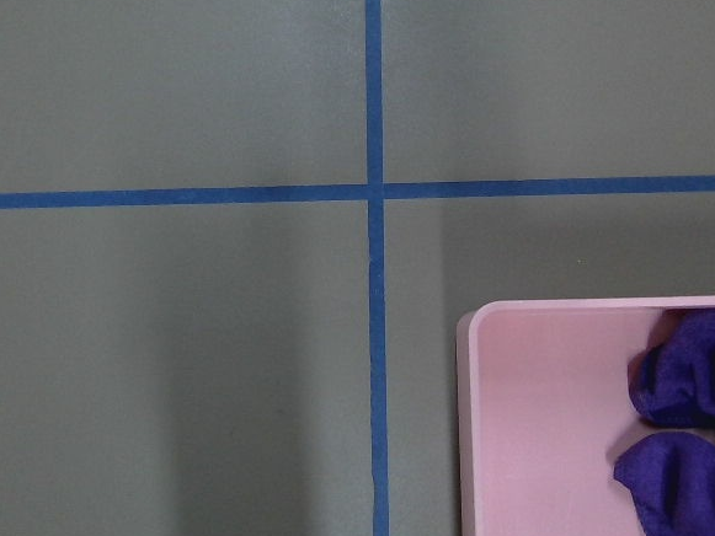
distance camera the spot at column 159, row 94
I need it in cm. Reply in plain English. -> The depth of the spot at column 159, row 94 is 37 cm.
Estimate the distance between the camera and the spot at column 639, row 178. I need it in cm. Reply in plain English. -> The spot at column 639, row 178 is at a depth of 36 cm.
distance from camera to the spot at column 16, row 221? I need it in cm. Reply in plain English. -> The depth of the spot at column 16, row 221 is 37 cm.
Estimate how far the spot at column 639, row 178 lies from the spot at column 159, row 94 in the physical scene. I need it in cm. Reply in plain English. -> The direct distance between the spot at column 159, row 94 and the spot at column 639, row 178 works out to 31 cm.
